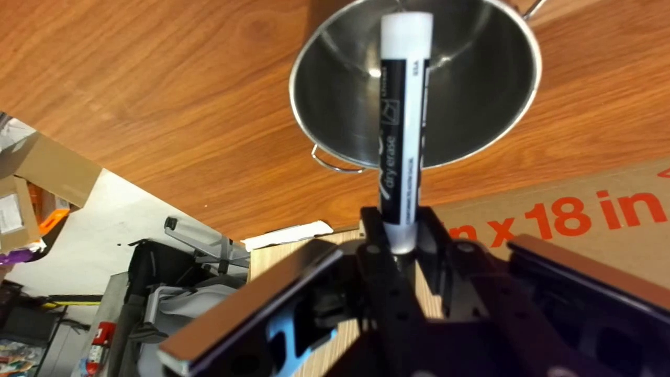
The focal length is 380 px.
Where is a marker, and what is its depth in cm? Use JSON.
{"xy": [408, 25], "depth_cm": 12.5}
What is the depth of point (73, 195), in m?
1.41
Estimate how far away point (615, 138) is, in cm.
25.7
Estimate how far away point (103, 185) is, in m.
1.80
